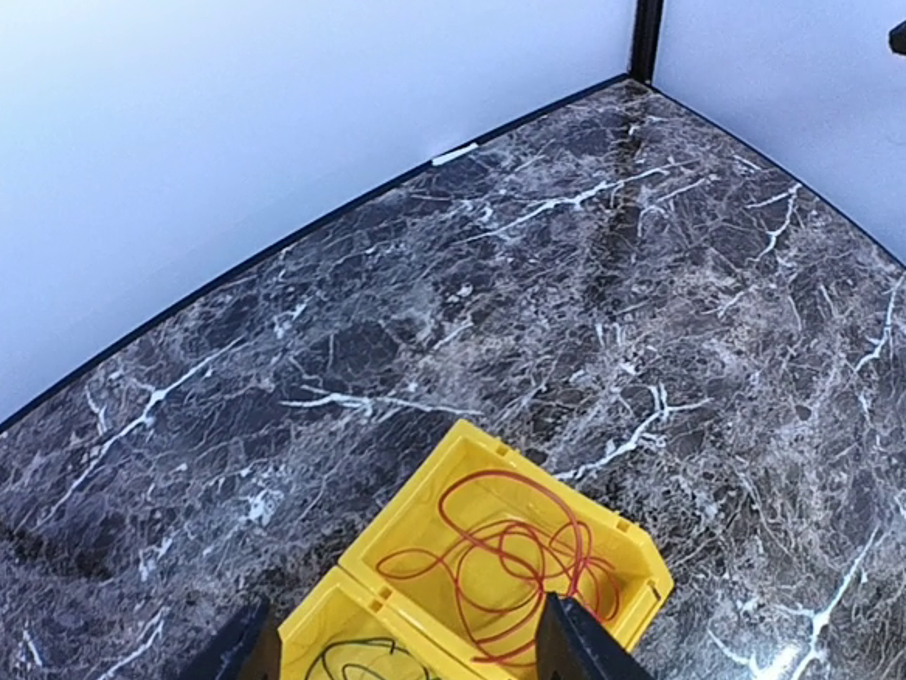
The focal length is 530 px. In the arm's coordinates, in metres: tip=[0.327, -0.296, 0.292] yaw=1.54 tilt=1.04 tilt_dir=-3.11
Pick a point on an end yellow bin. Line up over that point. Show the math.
End yellow bin: pixel (473, 596)
Going straight down, the gripper lands at: (450, 657)
Offset right in the image ≈ 0.014 m
Offset up in the image ≈ 0.044 m
Image right, in the arm's axes = (cos(yaw), sin(yaw)) = (cos(1.54), sin(1.54)) = (0.031, 1.000)
Image up, in the arm's axes = (-sin(yaw), cos(yaw)) = (-1.000, 0.031)
Move = offset right × image right + offset up × image up = 0.014 × (0.031, 1.000) + 0.044 × (-1.000, 0.031) = (-0.044, 0.015) m
Target = tip + move = (0.327, -0.296) + (-0.044, 0.015) = (0.283, -0.281) m
Length of the move = √((-0.044)² + 0.015²) = 0.046 m
Lined up before the move (within 0.02 m)? 0.046 ≥ 0.02, so no
